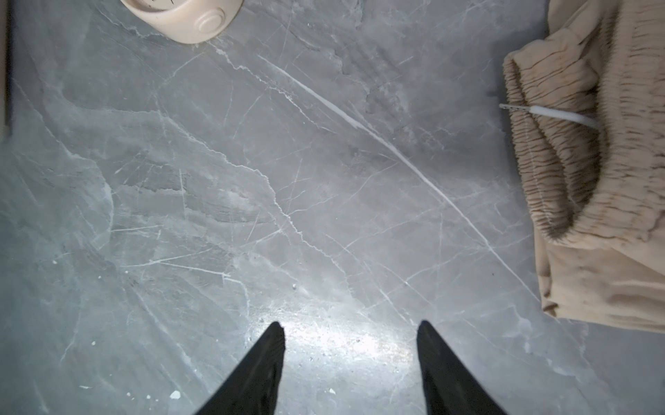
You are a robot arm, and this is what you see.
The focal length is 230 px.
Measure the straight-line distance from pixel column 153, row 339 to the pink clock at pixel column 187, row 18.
30.8 centimetres.
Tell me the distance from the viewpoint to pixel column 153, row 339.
25.4 centimetres.
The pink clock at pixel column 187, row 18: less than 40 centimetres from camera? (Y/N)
Y.
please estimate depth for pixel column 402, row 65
20.5 centimetres.
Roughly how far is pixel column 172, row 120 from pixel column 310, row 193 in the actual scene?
17.2 centimetres.
